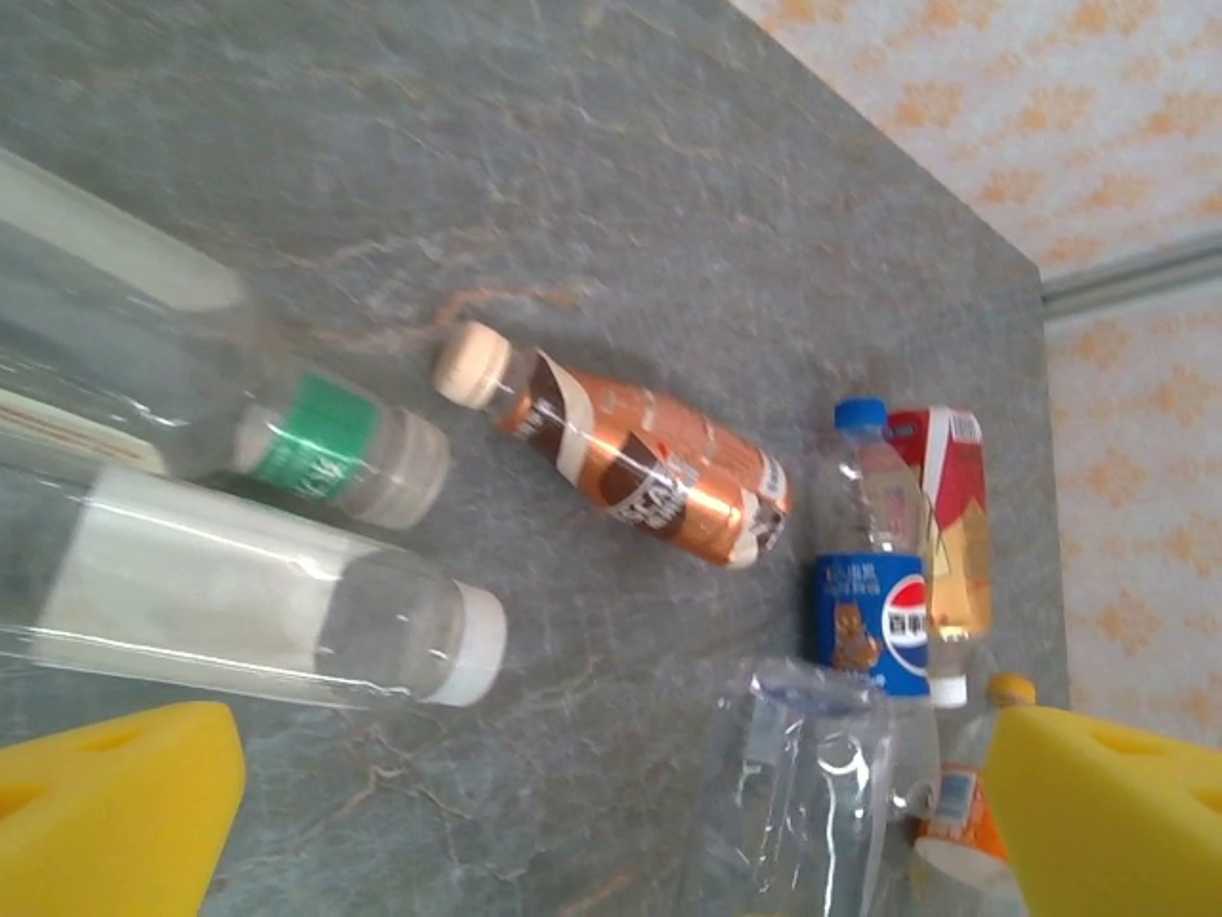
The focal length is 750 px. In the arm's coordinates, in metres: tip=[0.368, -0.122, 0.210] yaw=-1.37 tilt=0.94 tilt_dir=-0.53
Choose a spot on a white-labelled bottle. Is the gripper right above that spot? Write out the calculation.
White-labelled bottle: pixel (142, 574)
Spot straight below the gripper: (257, 671)
Gap right in the picture ≈ -0.029 m
Gap up in the picture ≈ 0.025 m
Picture right, in the arm's axes = (cos(yaw), sin(yaw)) = (cos(-1.37), sin(-1.37)) = (0.199, -0.980)
Picture up, in the arm's axes = (-sin(yaw), cos(yaw)) = (0.980, 0.199)
Move = gap right × picture right + gap up × picture up = -0.029 × (0.199, -0.980) + 0.025 × (0.980, 0.199) = (0.019, 0.033) m
Target = tip + move = (0.368, -0.122) + (0.019, 0.033) = (0.387, -0.089) m
Length of the move = √(0.019² + 0.033²) = 0.038 m
Lined up (within 0.02 m)? 0.038 ≥ 0.02, so no
